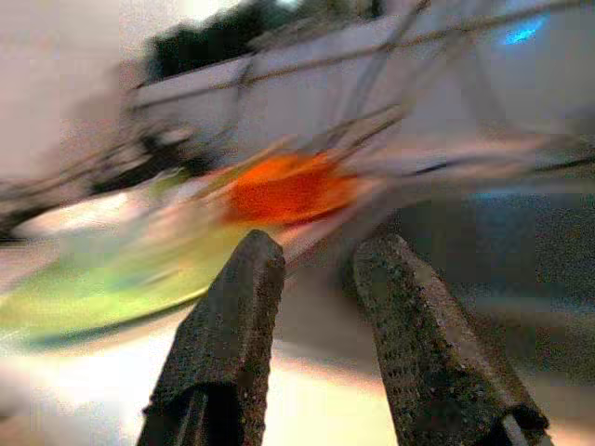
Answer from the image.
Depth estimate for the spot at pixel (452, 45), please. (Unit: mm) 477 millimetres
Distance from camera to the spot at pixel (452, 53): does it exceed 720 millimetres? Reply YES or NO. NO
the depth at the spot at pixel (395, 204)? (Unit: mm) 453 millimetres
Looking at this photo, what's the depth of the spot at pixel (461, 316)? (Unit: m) 0.066 metres
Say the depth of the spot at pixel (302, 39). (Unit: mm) 569 millimetres
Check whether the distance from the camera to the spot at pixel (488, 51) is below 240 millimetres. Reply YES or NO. NO
